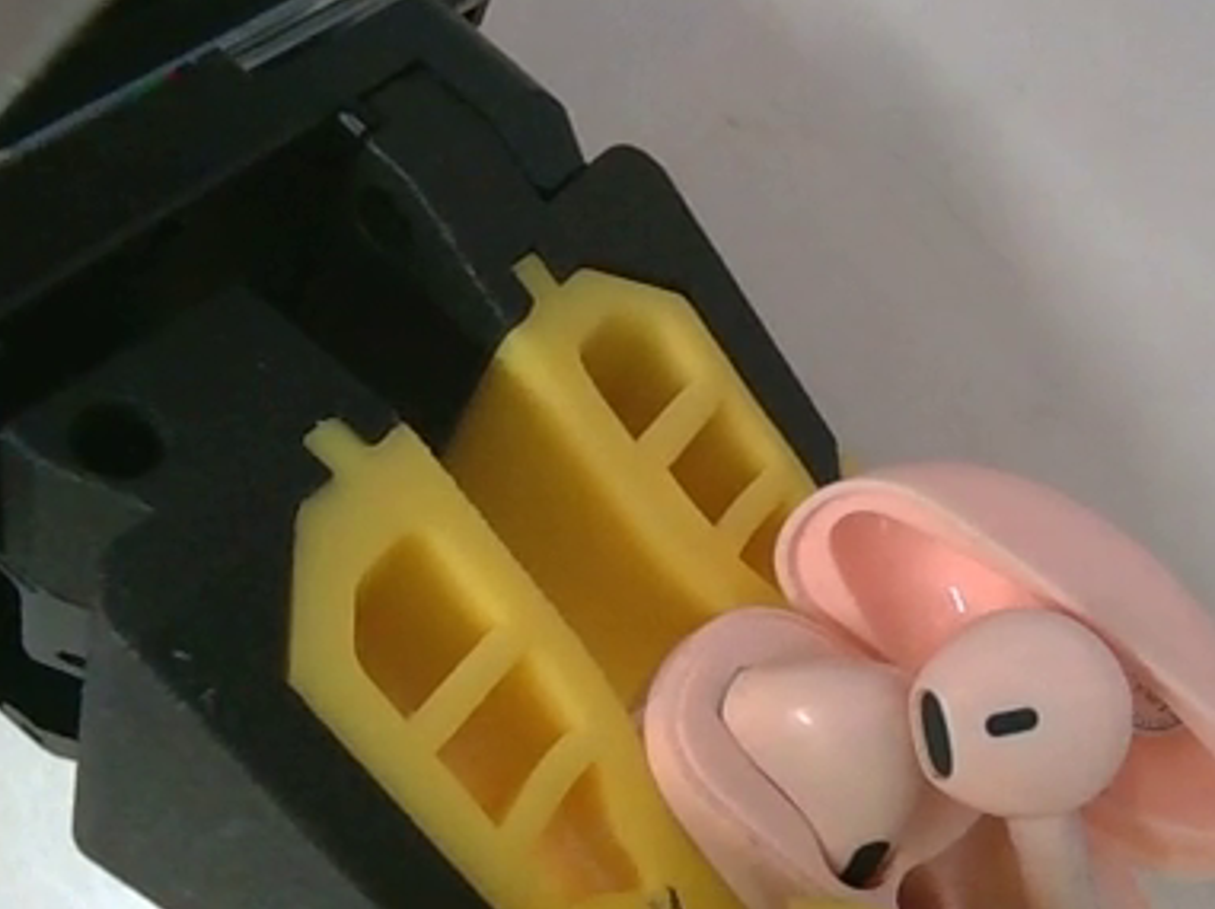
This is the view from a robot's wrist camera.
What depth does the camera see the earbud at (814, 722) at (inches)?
about 3.8 inches
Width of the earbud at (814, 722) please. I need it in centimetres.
about 1.6 centimetres
